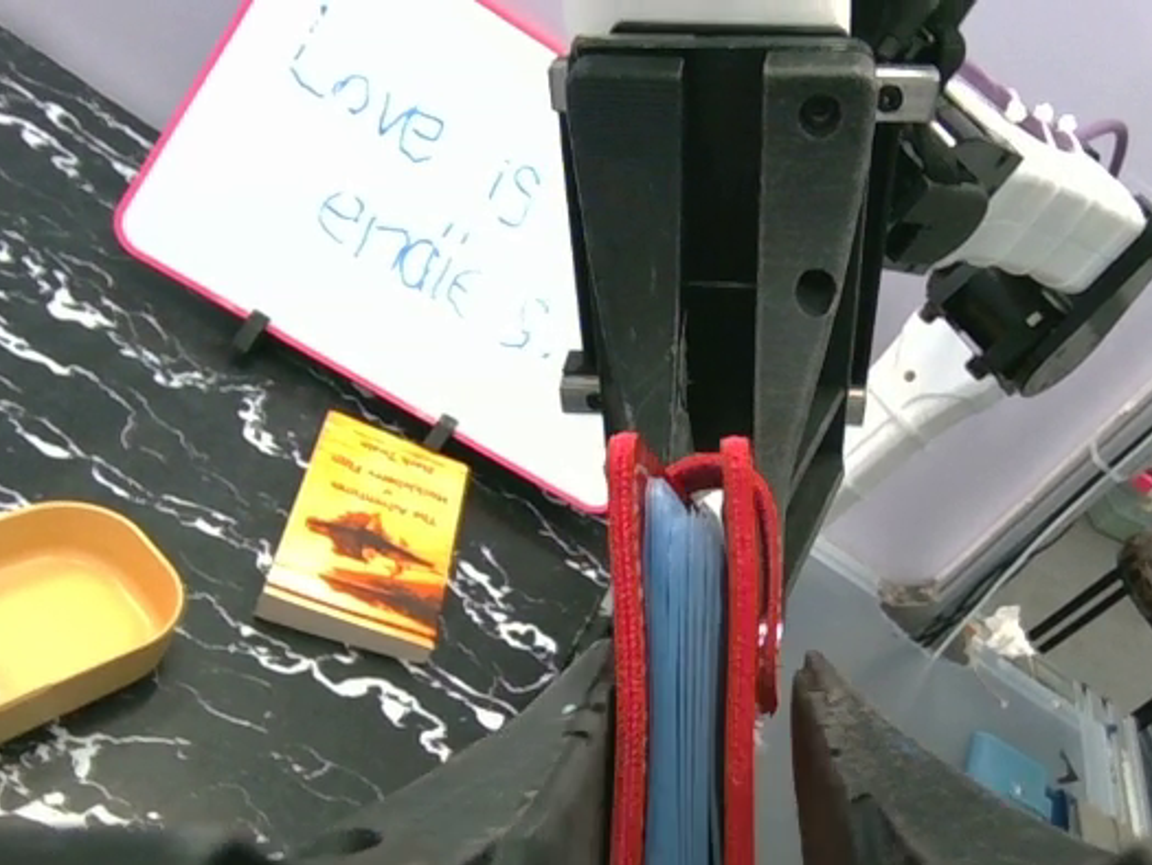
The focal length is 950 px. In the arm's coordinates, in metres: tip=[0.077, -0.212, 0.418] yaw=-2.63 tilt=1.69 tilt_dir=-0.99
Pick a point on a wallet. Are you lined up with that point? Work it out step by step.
Wallet: at (694, 558)
Where the gripper would land if lowered straight down: below the picture
Offset right in the picture ≈ -0.017 m
Offset up in the picture ≈ -0.012 m, after correcting for the viewing angle (in raw pixels, the point is above the landing spot)
Picture right, in the arm's axes = (cos(yaw), sin(yaw)) = (cos(-2.63), sin(-2.63)) = (-0.872, -0.490)
Picture up, in the arm's axes = (-sin(yaw), cos(yaw)) = (0.490, -0.872)
Move = offset right * picture right + offset up * picture up = -0.017 * (-0.872, -0.490) + (-0.012) * (0.490, -0.872) = (0.009, 0.019) m
New position = tip + move = (0.077, -0.212) + (0.009, 0.019) = (0.086, -0.193) m
Distance to move = sqrt(0.009^2 + 0.019^2) = 0.021 m
Lined up (within 0.02 m)? 0.021 >= 0.02, so no
